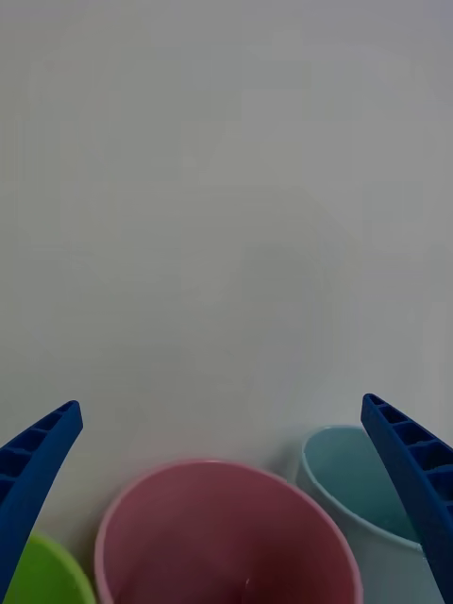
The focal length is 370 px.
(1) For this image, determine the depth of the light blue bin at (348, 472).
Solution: 41.4 cm.
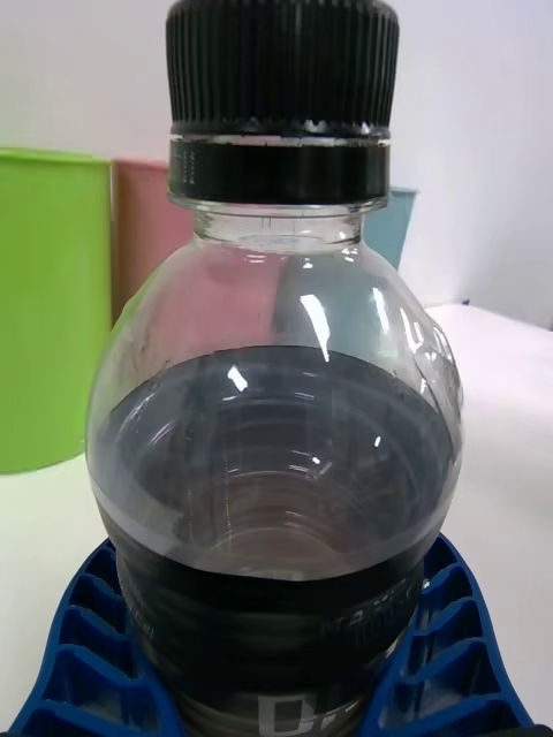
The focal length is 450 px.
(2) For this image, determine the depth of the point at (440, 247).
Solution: 84.4 cm.
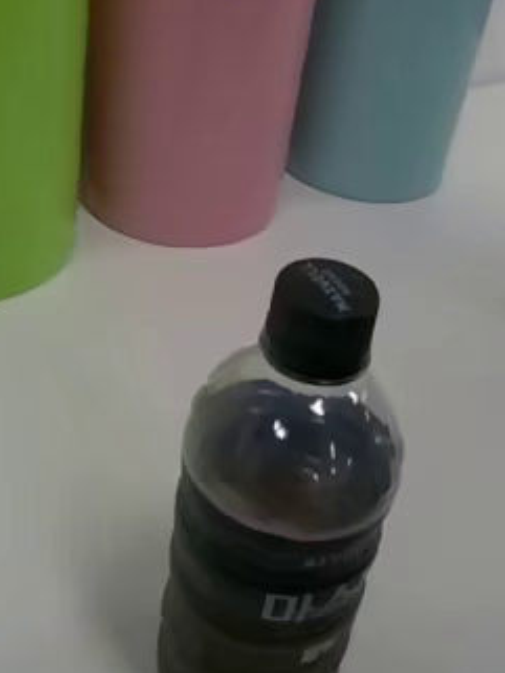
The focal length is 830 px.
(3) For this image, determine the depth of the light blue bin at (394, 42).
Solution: 58.1 cm.
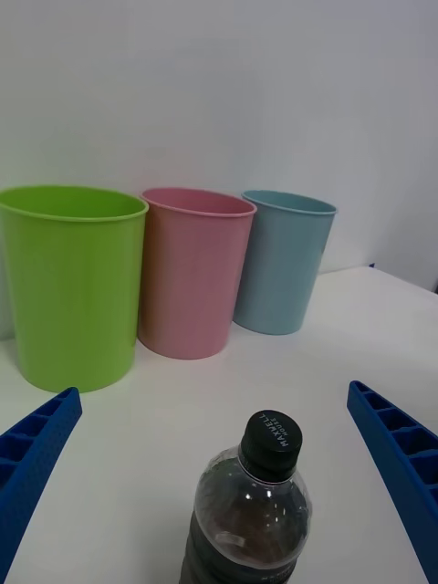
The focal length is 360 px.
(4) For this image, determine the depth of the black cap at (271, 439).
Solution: 18.0 cm.
